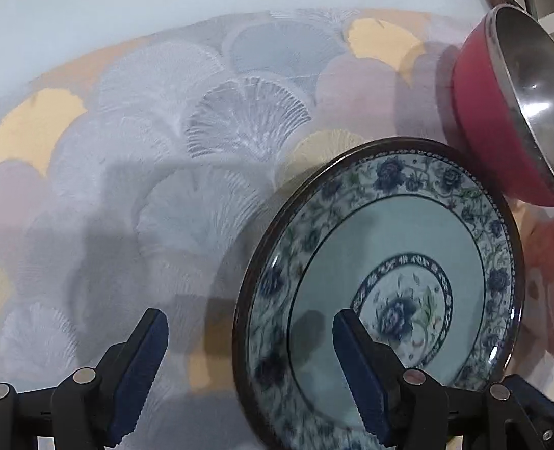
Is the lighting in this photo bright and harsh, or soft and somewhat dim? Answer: Soft and somewhat dim
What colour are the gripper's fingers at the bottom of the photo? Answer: The gripper's fingers are black.
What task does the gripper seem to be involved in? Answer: Handling tableware
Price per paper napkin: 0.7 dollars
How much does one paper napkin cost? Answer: One paper napkin costs 0.7 dollars.
Give me the range from the camera to the scalloped mat at 99,178. Report lengths in mm. Digits only. Answer: 120
